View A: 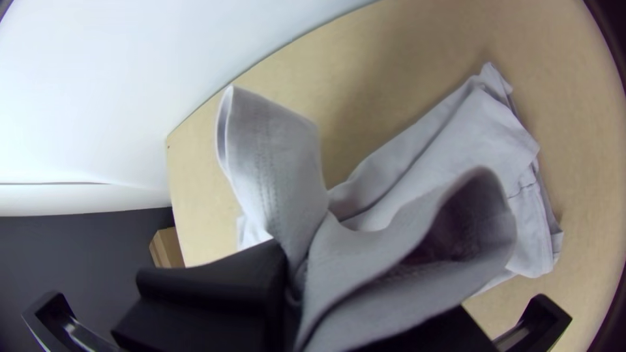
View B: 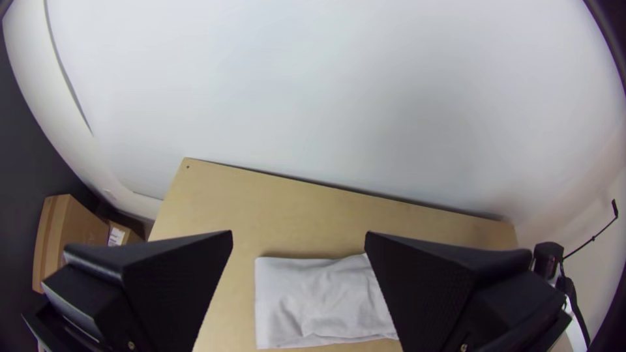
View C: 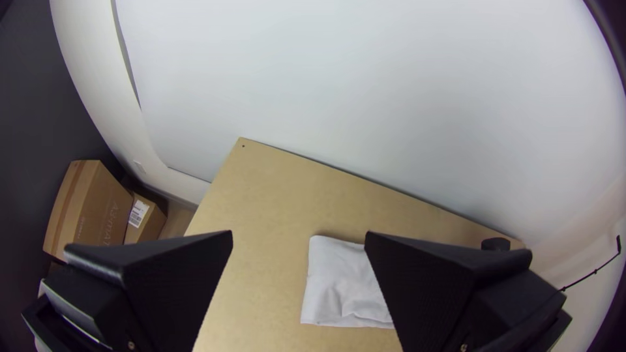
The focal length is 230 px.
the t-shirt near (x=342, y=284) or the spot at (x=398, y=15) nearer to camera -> the spot at (x=398, y=15)
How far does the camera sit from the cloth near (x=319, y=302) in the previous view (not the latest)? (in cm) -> 40.0 centimetres
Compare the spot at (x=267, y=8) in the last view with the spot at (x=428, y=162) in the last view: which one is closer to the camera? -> the spot at (x=267, y=8) in the last view
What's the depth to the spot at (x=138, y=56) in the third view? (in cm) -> 44.1 centimetres
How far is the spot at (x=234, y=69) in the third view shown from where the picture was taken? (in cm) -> 43.4 centimetres
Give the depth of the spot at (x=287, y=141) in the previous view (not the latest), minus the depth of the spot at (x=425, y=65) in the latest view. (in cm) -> 15.5 centimetres
